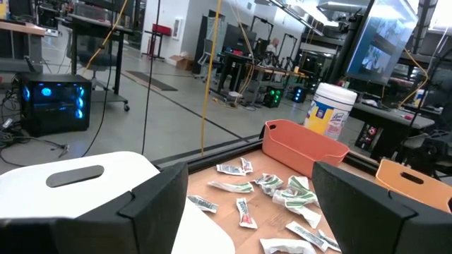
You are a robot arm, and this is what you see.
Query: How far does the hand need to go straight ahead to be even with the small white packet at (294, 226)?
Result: Close to 18.1 cm.
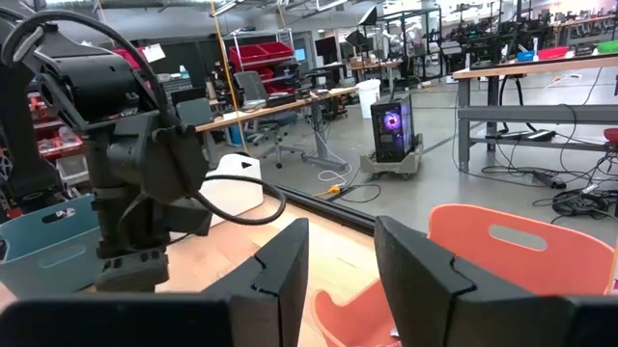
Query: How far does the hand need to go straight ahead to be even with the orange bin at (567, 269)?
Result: Close to 11.3 cm.
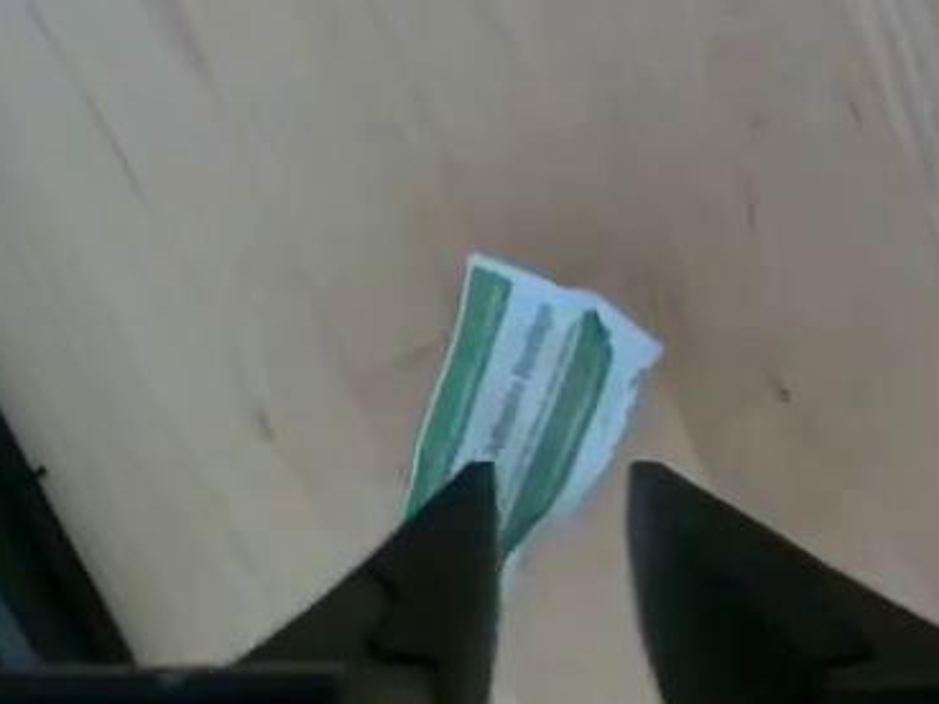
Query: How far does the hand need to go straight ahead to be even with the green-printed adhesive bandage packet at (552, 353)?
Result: Close to 2.7 cm.
